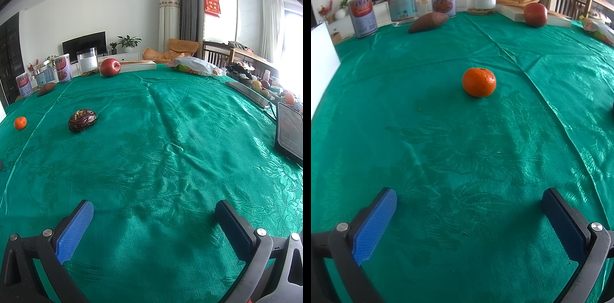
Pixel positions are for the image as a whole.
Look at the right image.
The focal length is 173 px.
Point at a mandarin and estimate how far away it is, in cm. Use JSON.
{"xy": [478, 82], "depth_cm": 15.5}
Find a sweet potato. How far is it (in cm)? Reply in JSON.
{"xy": [428, 23], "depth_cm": 28.8}
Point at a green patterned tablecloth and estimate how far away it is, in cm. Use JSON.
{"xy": [471, 151], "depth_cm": 13.5}
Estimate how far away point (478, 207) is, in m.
0.109
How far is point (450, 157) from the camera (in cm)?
13.2
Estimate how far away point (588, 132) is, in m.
0.146
